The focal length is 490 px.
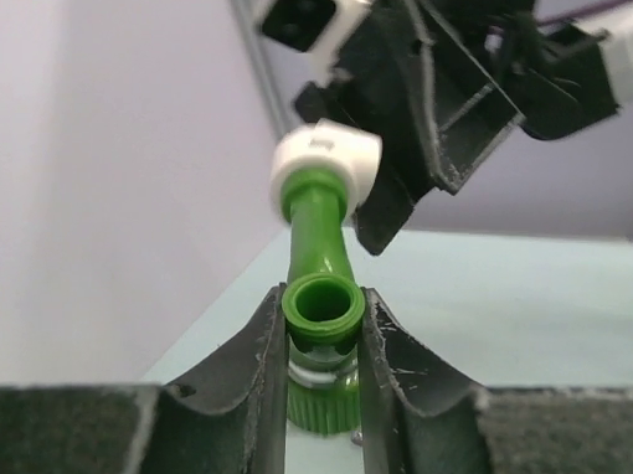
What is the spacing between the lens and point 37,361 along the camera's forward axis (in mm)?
639

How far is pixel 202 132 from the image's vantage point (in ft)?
2.838

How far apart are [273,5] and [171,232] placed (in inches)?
22.96

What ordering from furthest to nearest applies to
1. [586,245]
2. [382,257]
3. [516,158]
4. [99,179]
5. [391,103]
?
[382,257] > [516,158] > [586,245] > [99,179] > [391,103]

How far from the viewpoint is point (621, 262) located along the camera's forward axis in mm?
698

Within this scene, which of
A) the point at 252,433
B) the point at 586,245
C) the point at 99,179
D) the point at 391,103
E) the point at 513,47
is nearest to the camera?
the point at 252,433

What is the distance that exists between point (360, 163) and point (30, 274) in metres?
0.573

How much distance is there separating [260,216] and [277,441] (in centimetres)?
91.5

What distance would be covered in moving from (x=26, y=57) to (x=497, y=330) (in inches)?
27.84

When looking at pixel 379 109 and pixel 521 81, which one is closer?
pixel 379 109

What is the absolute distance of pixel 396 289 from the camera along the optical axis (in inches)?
31.33

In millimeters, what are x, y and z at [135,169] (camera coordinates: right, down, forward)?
(-277, -104, 755)

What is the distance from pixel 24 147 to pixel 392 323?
64.2 centimetres

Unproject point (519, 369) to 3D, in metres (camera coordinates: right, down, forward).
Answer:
(0.254, 0.165, 0.592)

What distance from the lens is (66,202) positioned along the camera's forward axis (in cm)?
66.6

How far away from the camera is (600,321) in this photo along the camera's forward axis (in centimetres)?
61.5

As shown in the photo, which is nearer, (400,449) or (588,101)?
(400,449)

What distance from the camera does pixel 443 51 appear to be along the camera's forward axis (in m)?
0.254

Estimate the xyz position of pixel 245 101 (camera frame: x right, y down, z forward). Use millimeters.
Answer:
(-138, -265, 955)

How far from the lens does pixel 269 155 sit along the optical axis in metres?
1.023

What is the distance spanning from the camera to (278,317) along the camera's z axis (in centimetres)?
12.6

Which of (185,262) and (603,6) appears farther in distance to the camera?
(185,262)

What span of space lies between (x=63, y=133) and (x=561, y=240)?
767 mm
